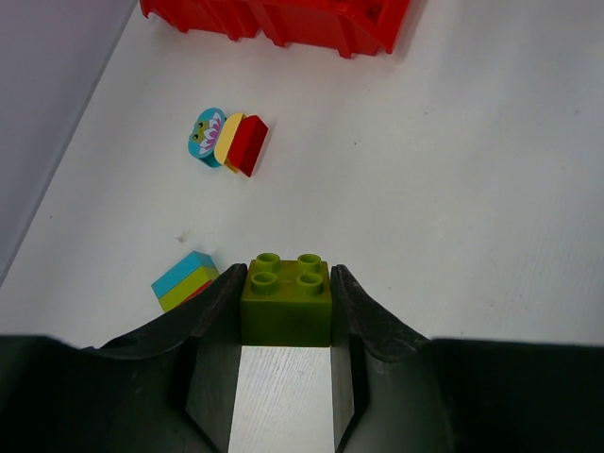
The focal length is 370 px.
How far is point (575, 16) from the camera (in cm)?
34.9
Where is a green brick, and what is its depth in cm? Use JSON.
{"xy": [285, 304], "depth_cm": 12.1}
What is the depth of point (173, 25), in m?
0.501
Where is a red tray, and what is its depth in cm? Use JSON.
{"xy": [311, 23], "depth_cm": 39.1}
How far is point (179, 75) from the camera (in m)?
0.499
